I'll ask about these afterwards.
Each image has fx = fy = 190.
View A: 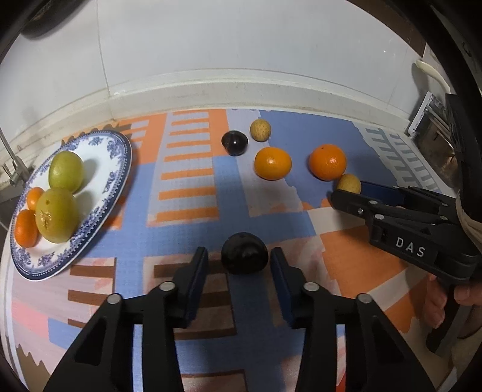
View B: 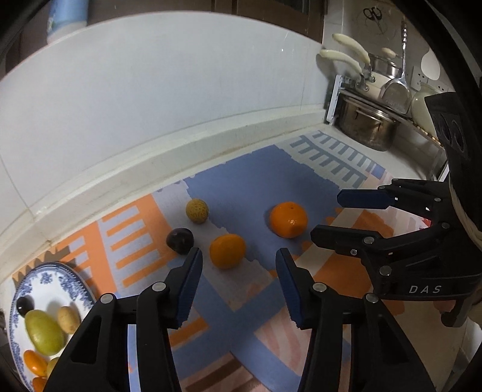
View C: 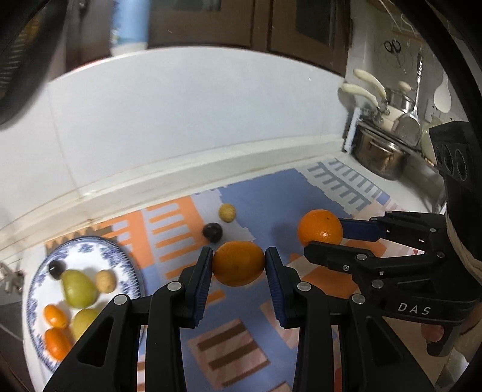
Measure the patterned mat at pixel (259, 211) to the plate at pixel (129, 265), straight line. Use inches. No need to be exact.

8

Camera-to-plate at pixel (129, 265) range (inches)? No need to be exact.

7

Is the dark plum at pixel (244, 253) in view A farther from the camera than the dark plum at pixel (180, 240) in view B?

no

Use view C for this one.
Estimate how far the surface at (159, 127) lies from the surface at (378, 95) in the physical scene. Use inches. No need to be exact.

23

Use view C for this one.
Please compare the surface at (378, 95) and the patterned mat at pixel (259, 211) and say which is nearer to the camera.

patterned mat at pixel (259, 211)

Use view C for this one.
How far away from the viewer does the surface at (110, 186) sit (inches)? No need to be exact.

10

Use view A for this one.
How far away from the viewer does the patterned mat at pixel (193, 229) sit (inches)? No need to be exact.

6

